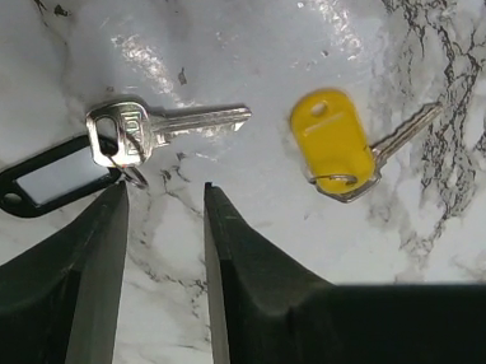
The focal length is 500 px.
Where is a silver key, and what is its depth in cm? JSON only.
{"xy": [145, 130], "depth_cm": 16.5}
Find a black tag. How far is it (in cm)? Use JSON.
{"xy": [48, 181], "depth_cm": 17.2}
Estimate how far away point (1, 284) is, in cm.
7.5
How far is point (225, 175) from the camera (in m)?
0.184
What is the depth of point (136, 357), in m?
0.269
